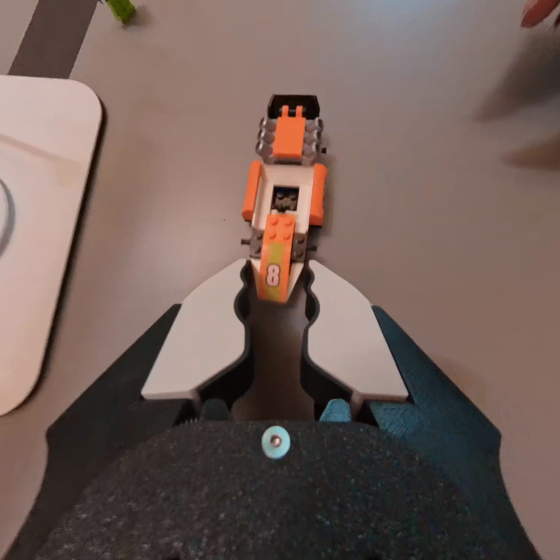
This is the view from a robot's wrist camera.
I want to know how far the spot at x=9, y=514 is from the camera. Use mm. 135 mm
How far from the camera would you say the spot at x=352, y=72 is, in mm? 165 mm
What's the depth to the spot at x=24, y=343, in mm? 144 mm
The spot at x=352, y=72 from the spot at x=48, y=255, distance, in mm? 239 mm
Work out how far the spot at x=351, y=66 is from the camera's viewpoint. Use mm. 166 mm
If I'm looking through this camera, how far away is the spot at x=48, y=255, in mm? 151 mm
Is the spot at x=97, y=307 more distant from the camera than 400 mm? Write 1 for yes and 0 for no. 0
